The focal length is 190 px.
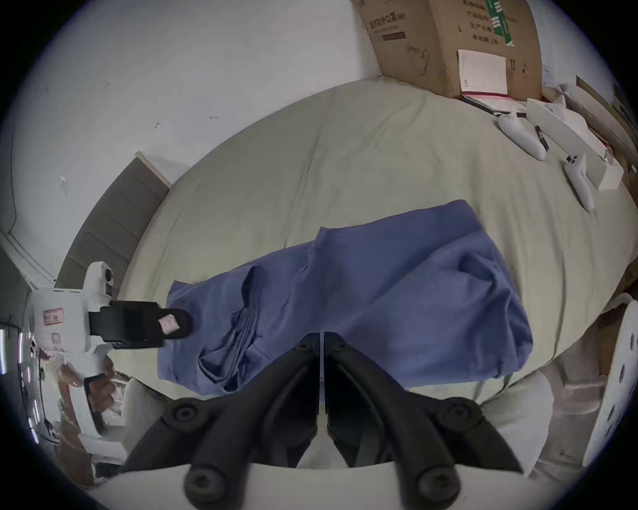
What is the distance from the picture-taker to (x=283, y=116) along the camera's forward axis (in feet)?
2.179

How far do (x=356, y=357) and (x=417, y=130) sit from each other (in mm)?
393

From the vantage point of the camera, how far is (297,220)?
0.268m

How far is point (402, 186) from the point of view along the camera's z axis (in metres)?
0.230

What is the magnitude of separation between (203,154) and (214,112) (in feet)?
0.946

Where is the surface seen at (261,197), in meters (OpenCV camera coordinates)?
(-0.107, -0.106, 0.340)

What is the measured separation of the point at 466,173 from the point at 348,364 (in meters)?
0.281

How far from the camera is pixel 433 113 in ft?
1.009

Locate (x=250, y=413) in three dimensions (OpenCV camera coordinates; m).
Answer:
(-0.021, 0.049, 0.044)

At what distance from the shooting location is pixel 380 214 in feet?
0.719

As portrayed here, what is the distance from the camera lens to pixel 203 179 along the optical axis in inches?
24.72

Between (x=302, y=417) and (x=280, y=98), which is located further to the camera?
(x=280, y=98)

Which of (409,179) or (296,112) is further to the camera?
(296,112)

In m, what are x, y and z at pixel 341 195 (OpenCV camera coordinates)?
(0.032, -0.084, 0.261)

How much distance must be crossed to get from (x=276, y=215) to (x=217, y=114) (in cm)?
99.9

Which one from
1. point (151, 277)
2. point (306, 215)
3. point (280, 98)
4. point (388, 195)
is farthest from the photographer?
point (280, 98)

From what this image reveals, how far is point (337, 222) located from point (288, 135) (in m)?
0.408

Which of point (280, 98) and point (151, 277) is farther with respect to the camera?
point (280, 98)

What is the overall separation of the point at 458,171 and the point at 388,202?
12.2 centimetres

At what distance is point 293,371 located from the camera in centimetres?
6.8

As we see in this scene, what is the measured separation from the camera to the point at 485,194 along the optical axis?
6.89 inches

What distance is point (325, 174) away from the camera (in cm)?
30.3

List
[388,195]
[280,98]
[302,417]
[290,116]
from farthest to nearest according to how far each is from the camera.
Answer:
[280,98] > [290,116] > [388,195] > [302,417]
